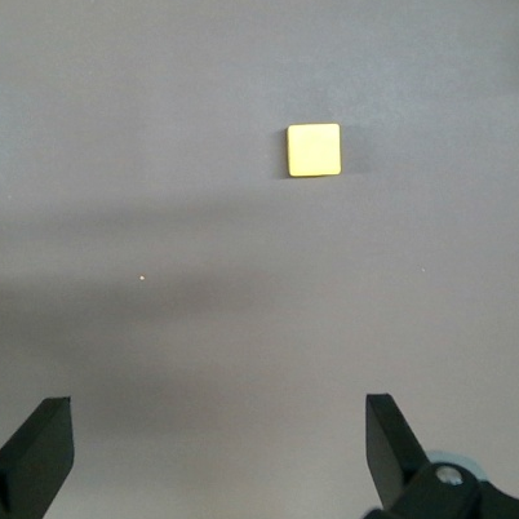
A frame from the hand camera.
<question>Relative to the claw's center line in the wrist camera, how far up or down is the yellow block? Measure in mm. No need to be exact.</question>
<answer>up by 98</answer>
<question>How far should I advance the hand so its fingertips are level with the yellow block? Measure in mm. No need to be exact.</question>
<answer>331</answer>
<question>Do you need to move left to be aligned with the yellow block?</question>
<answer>No</answer>
